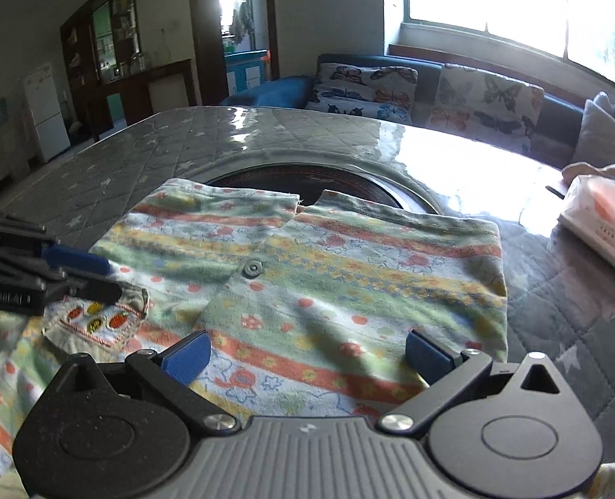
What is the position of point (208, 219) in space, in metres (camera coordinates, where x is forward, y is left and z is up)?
(0.261, 0.089, 0.027)

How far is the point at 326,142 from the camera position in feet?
1.298

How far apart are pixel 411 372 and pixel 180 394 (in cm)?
11.2

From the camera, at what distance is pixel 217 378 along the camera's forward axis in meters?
0.139

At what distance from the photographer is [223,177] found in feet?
1.078

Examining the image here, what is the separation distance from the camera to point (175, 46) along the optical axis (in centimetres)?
216.5

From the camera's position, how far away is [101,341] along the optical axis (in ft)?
0.496

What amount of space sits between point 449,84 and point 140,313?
1760mm

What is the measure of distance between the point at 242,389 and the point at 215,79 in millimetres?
2971

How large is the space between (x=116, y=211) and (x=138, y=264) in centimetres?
12.0

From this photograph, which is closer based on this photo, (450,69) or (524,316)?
(524,316)

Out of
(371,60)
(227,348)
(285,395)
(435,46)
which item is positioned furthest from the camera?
(435,46)

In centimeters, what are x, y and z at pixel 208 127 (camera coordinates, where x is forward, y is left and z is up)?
(50.2, 18.2, 22.4)

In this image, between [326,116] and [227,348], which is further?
[326,116]

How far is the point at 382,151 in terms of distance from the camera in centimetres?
36.9

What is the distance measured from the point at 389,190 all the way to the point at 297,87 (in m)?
1.576

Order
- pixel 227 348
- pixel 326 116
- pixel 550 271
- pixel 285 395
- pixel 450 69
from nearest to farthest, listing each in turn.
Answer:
pixel 285 395 < pixel 227 348 < pixel 550 271 < pixel 326 116 < pixel 450 69

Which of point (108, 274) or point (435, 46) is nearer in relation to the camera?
point (108, 274)

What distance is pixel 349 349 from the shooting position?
0.491ft

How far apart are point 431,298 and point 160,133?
0.569 meters

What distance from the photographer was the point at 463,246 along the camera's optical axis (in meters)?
0.209

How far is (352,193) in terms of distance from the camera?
0.952 feet

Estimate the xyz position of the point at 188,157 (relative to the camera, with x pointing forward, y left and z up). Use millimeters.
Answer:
(389, 167, 131)
